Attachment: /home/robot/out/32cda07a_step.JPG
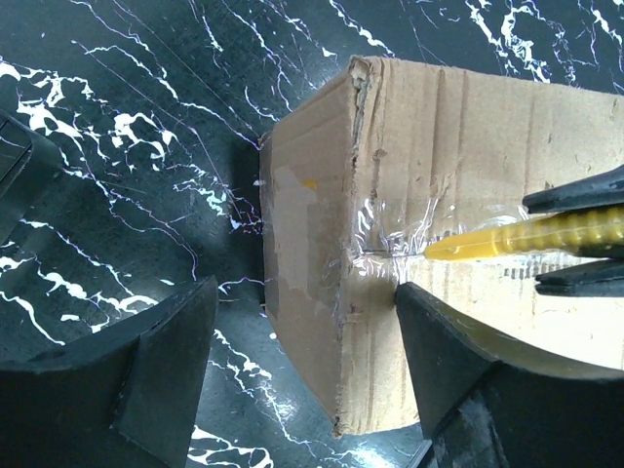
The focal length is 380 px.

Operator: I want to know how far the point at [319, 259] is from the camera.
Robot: I'd estimate 16.5 cm.
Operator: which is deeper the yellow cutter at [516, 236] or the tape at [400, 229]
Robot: The farther one is the tape.
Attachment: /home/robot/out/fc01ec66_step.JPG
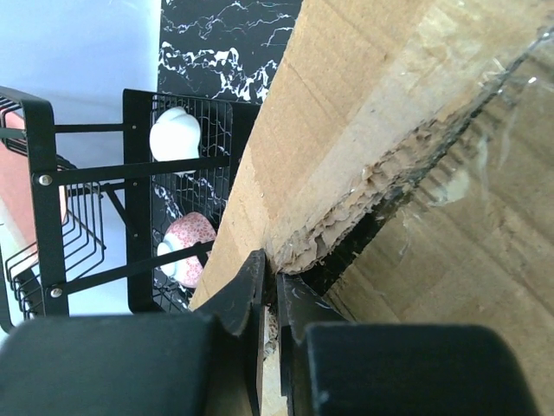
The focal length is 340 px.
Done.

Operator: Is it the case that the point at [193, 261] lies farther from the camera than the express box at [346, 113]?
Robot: yes
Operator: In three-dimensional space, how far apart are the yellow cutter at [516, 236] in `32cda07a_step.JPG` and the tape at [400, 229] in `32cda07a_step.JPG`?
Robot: Estimated: 4.9 cm.
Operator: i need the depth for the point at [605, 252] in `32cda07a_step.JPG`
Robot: The camera is 8.8 cm from the point at [605, 252] in `32cda07a_step.JPG`.
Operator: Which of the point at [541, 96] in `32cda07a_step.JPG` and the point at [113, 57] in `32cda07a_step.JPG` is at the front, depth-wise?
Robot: The point at [541, 96] in `32cda07a_step.JPG` is nearer the lens.
